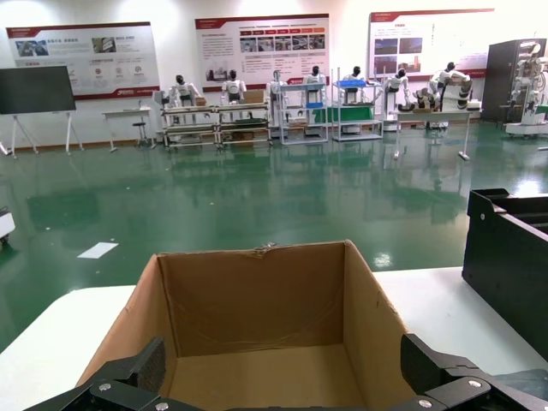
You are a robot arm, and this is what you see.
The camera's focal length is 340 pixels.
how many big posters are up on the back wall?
There are three big posters on the back wall.
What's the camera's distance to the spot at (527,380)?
roughly 39 cm
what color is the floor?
The floor is a glossy green.
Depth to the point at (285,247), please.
roughly 41 cm
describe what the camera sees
An open, empty cardboard box sits on a white table between two black grippers, with a black bin to the right and a row of robots and workbenches along the far wall of a large room.
